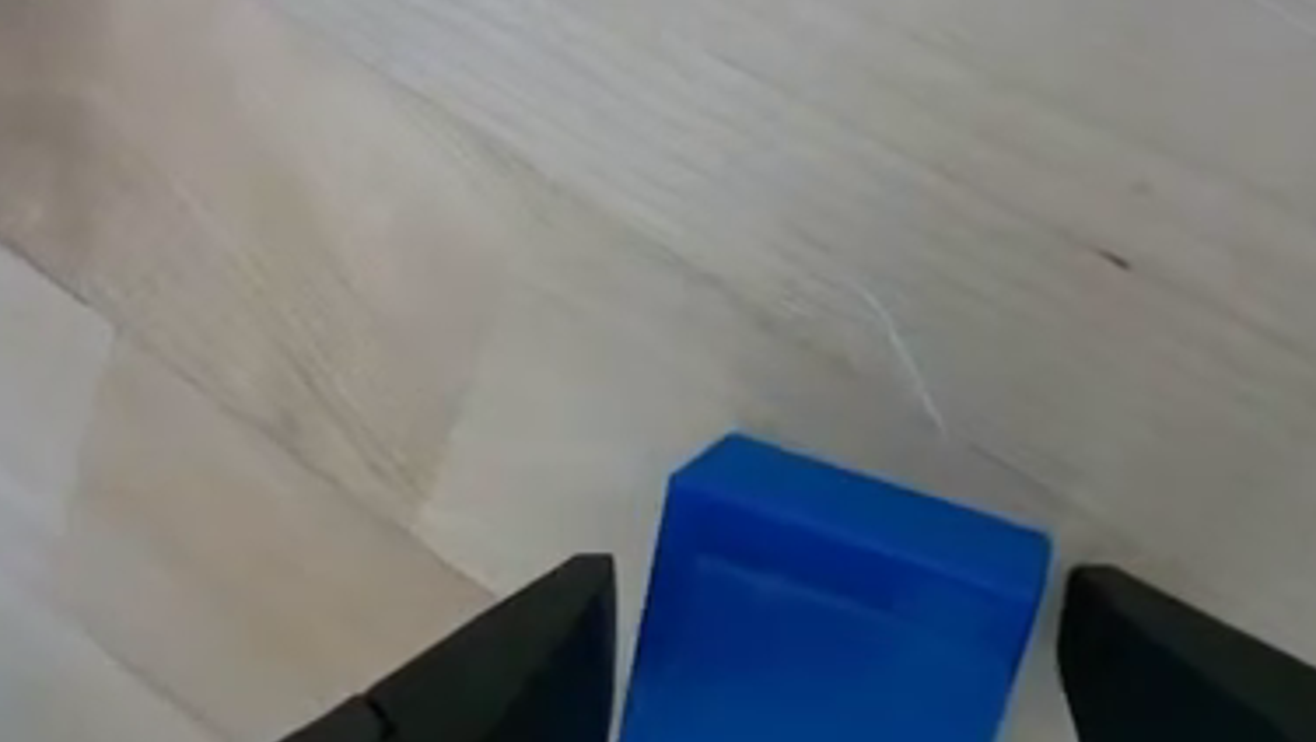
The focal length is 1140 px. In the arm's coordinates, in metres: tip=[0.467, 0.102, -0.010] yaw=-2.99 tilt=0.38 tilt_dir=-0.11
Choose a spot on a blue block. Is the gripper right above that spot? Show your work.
Blue block: pixel (845, 593)
Going straight down, the gripper lands at: (839, 608)
Offset right in the image ≈ 0.004 m
Offset up in the image ≈ 0.007 m
Image right, in the arm's axes = (cos(yaw), sin(yaw)) = (cos(-2.99), sin(-2.99)) = (-0.989, -0.151)
Image up, in the arm's axes = (-sin(yaw), cos(yaw)) = (0.151, -0.989)
Move = offset right × image right + offset up × image up = 0.004 × (-0.989, -0.151) + 0.007 × (0.151, -0.989) = (-0.003, -0.008) m
New position = tip + move = (0.467, 0.102) + (-0.003, -0.008) = (0.464, 0.094) m
Distance to move = √((-0.003)² + (-0.008)²) = 0.009 m
Lined up (within 0.02 m)? 0.009 < 0.02, so yes
